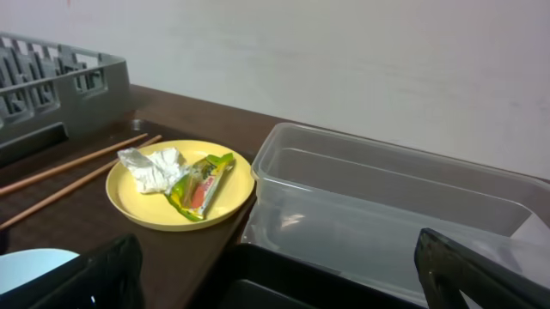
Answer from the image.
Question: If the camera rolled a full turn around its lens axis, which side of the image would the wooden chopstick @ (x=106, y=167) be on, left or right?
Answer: left

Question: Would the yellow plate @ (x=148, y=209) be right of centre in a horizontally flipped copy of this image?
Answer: yes

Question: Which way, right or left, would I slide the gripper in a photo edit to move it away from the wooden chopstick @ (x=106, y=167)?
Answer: right

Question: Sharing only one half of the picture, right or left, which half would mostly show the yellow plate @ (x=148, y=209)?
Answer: left

